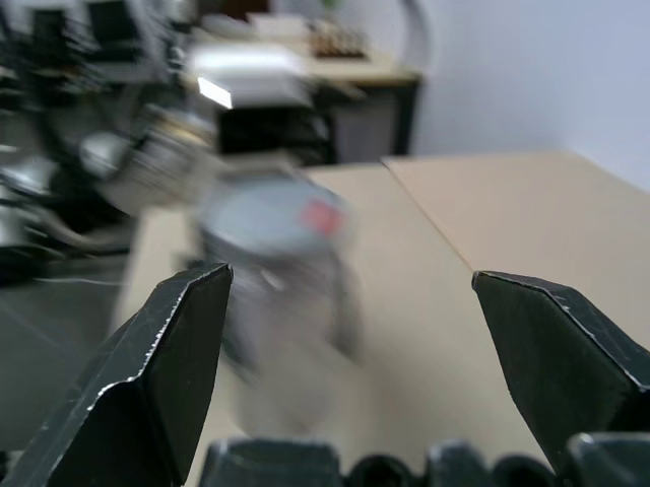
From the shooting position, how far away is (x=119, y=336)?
0.064 meters

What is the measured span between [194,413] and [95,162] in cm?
25.4

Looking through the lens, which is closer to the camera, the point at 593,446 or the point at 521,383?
the point at 593,446

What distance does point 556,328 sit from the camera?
0.232 ft

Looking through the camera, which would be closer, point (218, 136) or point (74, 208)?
point (218, 136)

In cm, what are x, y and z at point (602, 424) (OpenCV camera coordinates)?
(4.4, 2.8, 6.1)

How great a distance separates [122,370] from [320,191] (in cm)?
11.1

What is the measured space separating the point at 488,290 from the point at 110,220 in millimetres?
285

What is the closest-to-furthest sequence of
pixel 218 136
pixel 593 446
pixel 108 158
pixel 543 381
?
pixel 593 446
pixel 543 381
pixel 218 136
pixel 108 158

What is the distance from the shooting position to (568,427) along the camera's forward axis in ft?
0.223

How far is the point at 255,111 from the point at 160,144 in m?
0.127

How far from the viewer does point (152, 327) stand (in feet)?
0.213

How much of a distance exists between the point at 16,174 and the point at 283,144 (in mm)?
224

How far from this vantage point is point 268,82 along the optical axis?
16.3cm

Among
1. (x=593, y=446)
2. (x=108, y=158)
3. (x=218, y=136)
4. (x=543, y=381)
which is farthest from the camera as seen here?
(x=108, y=158)

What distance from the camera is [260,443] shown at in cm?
5.5

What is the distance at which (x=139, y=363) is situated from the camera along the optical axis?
0.058m

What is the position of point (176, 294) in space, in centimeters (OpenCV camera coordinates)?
(-2.6, 0.9, 7.3)

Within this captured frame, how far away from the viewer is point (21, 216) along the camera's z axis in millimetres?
284

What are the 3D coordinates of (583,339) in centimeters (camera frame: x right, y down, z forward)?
(4.3, 1.6, 6.4)

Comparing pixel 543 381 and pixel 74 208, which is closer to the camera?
pixel 543 381

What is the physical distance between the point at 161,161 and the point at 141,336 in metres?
0.233

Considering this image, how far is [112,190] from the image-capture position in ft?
0.922
